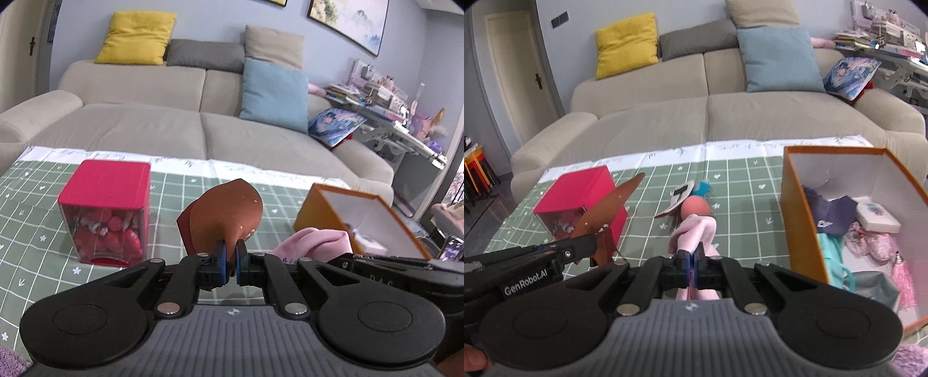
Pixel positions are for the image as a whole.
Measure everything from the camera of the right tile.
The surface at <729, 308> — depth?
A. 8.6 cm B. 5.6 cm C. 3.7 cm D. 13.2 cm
B
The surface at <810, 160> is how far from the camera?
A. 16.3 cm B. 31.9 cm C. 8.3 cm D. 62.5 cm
B
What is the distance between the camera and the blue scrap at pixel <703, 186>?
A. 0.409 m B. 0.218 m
A
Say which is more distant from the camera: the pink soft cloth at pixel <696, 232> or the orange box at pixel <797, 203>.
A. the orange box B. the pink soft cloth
A
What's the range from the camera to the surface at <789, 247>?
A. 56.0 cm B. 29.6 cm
B
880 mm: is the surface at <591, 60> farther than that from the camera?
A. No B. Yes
B
